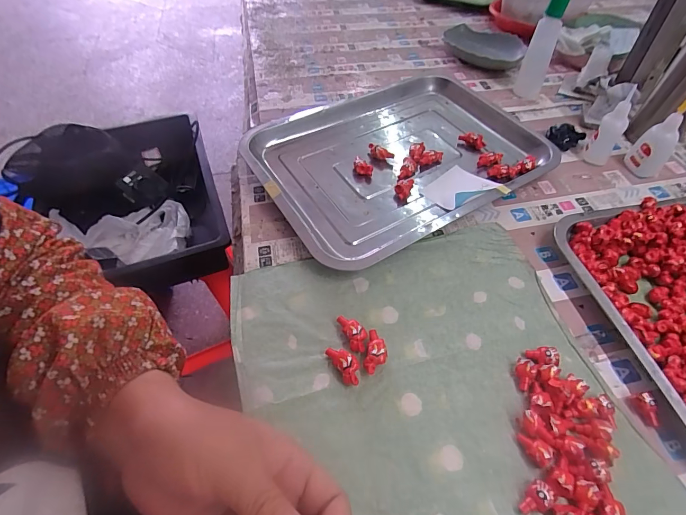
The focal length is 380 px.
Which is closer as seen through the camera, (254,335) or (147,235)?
(254,335)

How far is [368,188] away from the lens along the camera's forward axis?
1.527 ft

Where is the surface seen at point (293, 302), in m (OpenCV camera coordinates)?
(-0.047, 0.043, 0.365)

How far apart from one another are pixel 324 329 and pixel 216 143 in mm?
1664

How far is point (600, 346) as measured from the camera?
33.5 cm

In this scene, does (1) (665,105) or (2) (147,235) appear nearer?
(1) (665,105)

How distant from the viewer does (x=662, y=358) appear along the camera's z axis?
12.28 inches

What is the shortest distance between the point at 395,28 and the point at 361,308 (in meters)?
0.67

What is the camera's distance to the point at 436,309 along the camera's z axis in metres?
0.36

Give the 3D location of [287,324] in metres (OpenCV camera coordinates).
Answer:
(-0.050, 0.061, 0.351)

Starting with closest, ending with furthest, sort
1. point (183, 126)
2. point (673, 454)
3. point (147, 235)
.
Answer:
point (673, 454) → point (147, 235) → point (183, 126)

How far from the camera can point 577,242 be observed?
0.38 meters

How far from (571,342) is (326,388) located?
0.22 m

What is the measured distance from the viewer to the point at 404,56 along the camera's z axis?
0.67m

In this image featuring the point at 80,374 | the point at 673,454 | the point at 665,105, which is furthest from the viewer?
the point at 665,105

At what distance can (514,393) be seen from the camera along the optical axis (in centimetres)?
31.2

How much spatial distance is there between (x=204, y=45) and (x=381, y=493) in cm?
285.6

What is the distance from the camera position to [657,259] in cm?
36.6

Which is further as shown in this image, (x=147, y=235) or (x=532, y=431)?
(x=147, y=235)

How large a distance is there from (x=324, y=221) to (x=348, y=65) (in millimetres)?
383

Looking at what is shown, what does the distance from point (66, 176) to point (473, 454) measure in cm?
83.2

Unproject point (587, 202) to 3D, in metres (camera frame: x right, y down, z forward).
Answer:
(0.293, -0.066, 0.439)

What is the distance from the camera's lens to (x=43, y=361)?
26.3 cm
